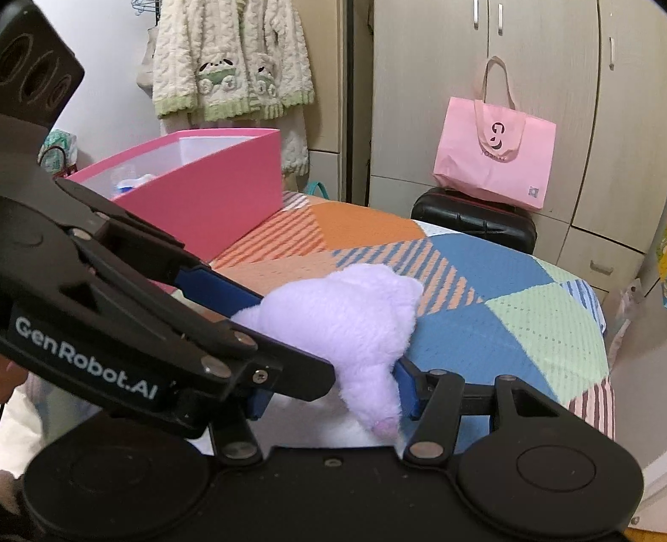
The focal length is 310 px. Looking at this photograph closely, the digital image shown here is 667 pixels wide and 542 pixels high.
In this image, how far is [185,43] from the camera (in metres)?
0.646

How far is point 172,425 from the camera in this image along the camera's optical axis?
0.060 m

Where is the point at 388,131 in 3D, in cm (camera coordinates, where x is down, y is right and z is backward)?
(-45.6, 17.7, -95.0)

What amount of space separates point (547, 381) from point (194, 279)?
245mm

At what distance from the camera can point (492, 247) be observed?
13.99 inches

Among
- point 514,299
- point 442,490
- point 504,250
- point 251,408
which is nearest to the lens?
point 442,490

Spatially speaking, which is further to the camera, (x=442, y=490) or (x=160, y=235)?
(x=160, y=235)

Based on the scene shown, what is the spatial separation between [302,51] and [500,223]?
855 mm

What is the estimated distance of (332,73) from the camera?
1023mm

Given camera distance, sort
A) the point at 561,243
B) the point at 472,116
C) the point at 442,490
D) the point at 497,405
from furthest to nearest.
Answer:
the point at 561,243 > the point at 472,116 > the point at 497,405 > the point at 442,490

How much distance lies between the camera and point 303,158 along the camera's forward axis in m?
1.234

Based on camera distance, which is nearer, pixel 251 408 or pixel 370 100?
pixel 251 408

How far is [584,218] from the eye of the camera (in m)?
0.770

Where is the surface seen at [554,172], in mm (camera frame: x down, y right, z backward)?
(-309, 671, -760)

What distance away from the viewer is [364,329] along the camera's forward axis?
0.128m

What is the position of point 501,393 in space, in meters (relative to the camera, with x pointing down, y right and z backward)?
(0.035, 0.050, -0.079)

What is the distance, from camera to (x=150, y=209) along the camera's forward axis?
0.229 metres

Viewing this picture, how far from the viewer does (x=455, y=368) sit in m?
0.205

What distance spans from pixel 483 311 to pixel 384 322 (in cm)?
16.6

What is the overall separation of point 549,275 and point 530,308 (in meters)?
0.089

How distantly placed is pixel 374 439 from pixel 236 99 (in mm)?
970

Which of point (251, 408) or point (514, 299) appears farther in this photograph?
point (514, 299)

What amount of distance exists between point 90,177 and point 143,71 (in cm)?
116.9
